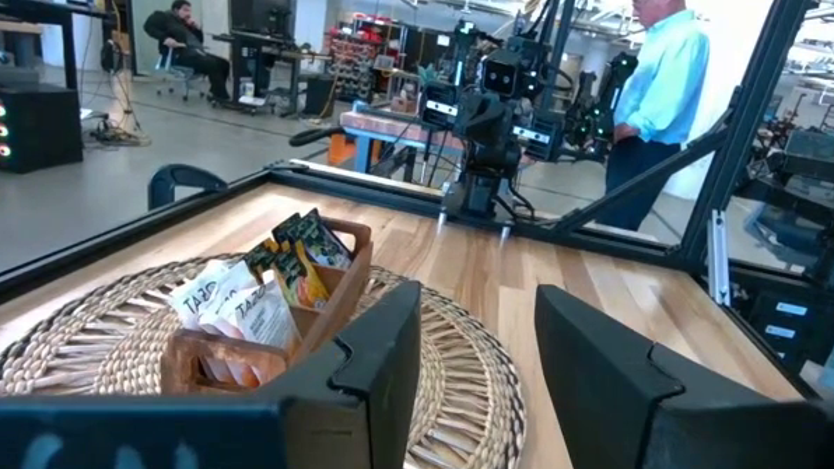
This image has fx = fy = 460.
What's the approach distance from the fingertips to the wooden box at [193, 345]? 13.0 centimetres or so.
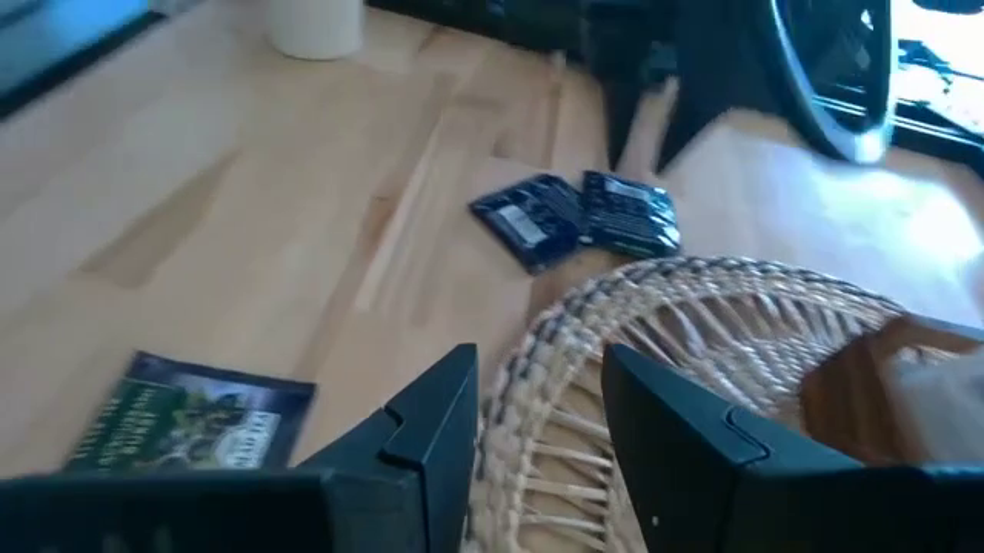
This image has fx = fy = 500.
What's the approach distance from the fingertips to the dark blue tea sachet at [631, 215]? 22.6 centimetres or so.
